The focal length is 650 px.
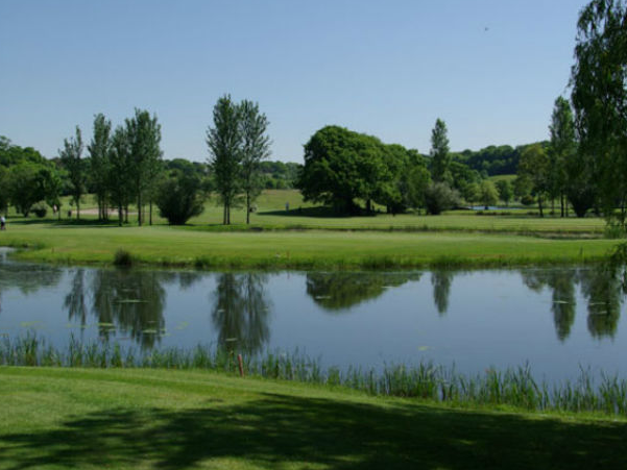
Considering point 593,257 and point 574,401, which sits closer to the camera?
point 574,401

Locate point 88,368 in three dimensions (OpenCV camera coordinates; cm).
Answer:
(-553, 327, 1600)

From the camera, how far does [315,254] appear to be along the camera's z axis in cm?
4463

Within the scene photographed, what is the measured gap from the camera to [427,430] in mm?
9813

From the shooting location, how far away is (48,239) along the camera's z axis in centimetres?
5504

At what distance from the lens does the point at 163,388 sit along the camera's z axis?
40.2ft

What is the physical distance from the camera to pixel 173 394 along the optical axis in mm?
11571

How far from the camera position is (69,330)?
77.0 ft

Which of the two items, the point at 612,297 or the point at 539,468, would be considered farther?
the point at 612,297

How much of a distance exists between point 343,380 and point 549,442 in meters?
7.23

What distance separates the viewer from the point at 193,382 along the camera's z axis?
43.6 ft

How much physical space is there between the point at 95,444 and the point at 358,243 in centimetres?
4395

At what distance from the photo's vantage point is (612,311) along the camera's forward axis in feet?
91.1

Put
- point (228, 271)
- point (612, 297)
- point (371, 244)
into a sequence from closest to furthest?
1. point (612, 297)
2. point (228, 271)
3. point (371, 244)

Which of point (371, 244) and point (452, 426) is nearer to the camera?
point (452, 426)

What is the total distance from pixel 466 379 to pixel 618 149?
29.6 ft

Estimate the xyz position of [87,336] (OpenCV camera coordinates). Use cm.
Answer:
(-782, 349, 2251)

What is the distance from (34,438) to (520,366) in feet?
43.4

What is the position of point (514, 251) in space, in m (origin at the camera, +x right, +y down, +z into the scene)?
(14.10, 1.16, 46.17)

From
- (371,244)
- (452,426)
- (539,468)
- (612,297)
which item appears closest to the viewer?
(539,468)

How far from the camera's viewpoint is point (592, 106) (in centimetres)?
976

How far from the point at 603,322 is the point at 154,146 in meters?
62.9

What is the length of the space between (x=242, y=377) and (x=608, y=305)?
1988cm
